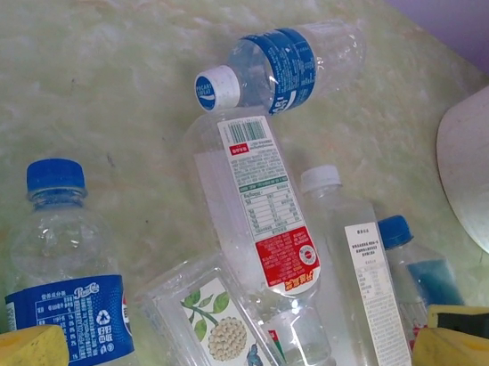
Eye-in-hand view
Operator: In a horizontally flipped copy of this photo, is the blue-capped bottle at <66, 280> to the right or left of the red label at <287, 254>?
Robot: Right
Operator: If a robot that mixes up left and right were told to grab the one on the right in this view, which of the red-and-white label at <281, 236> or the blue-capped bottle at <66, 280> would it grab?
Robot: The blue-capped bottle
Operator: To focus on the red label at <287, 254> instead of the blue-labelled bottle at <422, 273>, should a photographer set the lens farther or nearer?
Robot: Nearer
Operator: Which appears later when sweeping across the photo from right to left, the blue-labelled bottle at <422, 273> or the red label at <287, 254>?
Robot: The red label
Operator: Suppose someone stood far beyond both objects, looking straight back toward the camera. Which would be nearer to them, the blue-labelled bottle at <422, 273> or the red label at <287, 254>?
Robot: The blue-labelled bottle
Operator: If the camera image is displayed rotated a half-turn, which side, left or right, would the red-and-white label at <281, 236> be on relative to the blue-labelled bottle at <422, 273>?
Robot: Right
